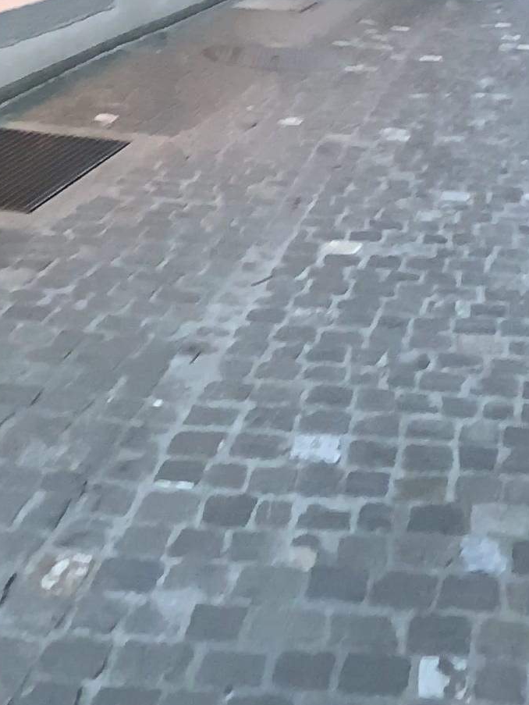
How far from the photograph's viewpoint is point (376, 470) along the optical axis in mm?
2388

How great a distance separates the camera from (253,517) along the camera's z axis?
226cm

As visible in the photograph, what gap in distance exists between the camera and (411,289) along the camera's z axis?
319 centimetres

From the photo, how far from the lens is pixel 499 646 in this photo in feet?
6.22

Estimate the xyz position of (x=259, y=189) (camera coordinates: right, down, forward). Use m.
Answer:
(-0.02, -0.52, 3.97)

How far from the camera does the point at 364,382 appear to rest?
272 cm

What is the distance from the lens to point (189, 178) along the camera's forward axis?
4.08 m

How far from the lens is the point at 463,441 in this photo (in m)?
2.48

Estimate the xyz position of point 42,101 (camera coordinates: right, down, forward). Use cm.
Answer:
(-88, -100, 498)

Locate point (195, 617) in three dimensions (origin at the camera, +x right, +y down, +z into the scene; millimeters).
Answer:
(-105, 409, 2010)

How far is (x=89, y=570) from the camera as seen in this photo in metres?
2.13

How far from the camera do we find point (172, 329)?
299cm
